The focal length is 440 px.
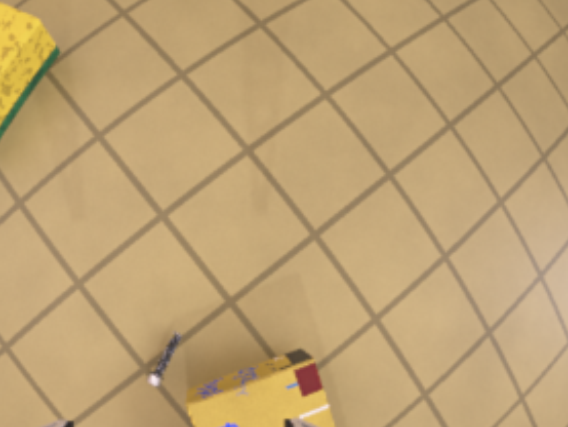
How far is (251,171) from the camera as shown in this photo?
17.8 cm

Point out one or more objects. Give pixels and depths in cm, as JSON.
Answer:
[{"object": "bolt", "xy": [165, 360], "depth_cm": 15.6}]

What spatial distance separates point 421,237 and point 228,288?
0.287 ft

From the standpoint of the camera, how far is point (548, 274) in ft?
0.66

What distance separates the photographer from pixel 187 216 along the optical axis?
0.17 m

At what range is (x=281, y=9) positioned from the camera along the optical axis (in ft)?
0.63

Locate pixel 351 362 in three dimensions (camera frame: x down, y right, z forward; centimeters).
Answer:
(6.1, 3.0, 17.4)

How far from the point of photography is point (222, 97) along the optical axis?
180 millimetres

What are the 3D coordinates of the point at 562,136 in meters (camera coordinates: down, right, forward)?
(-0.050, 0.159, 0.214)

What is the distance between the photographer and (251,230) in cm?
17.4

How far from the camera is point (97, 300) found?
0.16m

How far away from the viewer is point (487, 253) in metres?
0.19
